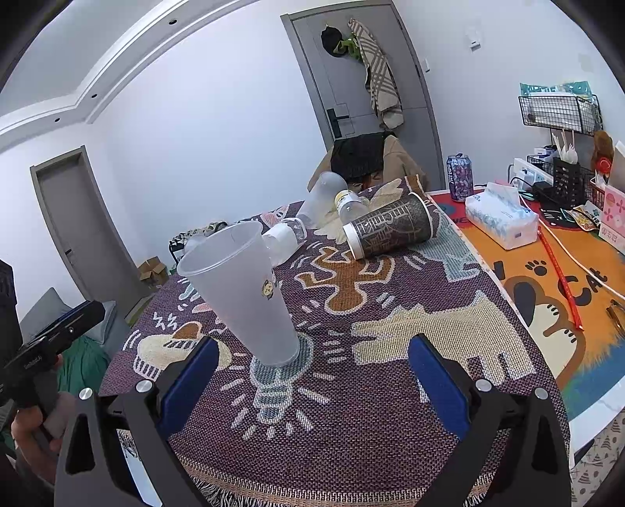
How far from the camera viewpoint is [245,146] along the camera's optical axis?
1.731 m

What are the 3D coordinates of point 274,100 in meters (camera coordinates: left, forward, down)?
(0.297, 1.509, -1.288)

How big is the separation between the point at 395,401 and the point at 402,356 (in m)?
0.052

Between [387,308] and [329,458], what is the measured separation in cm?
19.1

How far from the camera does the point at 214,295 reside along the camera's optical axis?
0.188 m

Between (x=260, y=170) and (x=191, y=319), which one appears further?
(x=260, y=170)

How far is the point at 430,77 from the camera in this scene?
1.145 m

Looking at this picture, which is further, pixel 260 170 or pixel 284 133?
pixel 260 170

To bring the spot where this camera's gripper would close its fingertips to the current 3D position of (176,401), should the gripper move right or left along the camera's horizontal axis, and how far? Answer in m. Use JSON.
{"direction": "left", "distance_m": 0.050}

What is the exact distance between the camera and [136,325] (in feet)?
1.309

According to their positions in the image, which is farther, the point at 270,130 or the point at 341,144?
the point at 270,130

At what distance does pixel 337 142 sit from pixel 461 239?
95.3 cm

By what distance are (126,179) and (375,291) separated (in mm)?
2828

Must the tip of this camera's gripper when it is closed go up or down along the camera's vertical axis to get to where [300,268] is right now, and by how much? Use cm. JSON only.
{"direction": "up", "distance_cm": 3.4}

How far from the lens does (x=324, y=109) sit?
1520mm

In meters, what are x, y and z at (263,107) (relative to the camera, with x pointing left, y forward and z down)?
(0.380, 1.543, -1.250)

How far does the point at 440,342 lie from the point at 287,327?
0.541 ft

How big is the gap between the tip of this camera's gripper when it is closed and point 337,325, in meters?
0.168

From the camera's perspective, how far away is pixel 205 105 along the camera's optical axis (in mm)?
1535

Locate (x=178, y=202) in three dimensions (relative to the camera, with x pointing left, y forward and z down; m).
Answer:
(1.323, 2.040, -0.635)

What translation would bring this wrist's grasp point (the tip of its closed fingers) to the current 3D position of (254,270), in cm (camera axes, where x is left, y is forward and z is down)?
(4.9, 6.4, -3.4)

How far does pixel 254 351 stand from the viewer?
0.244 metres

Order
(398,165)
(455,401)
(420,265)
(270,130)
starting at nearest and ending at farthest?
1. (455,401)
2. (420,265)
3. (398,165)
4. (270,130)

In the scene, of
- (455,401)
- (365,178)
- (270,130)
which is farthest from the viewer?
(270,130)

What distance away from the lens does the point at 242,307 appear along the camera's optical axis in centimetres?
20.1

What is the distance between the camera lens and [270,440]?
18.2cm

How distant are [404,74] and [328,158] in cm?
109.4
